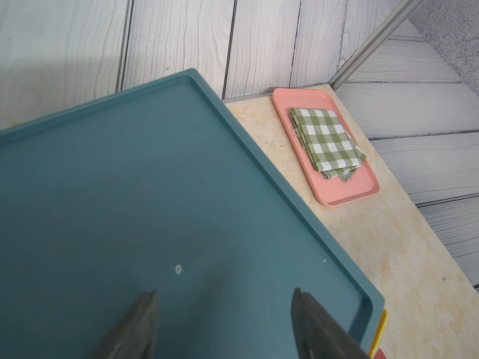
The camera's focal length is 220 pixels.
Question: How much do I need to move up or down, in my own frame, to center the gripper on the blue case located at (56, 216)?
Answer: 0.027m up in the tool frame.

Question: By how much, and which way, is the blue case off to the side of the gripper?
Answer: Just about 0.075m left.

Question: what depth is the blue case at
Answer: 0.100m from the camera.

